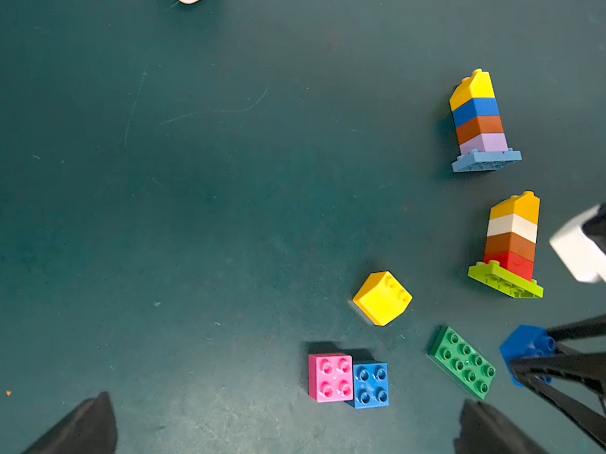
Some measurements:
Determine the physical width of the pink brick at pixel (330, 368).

36 mm

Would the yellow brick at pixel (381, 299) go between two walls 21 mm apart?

no

